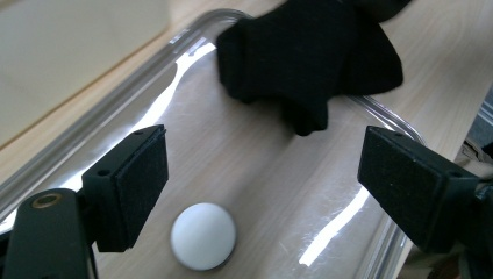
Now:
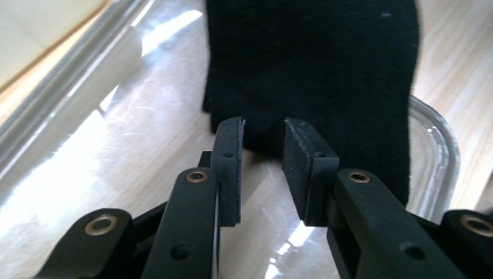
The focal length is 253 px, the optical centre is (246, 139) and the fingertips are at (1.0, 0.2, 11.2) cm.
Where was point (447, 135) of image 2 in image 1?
[414, 137]
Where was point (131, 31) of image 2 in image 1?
[174, 59]
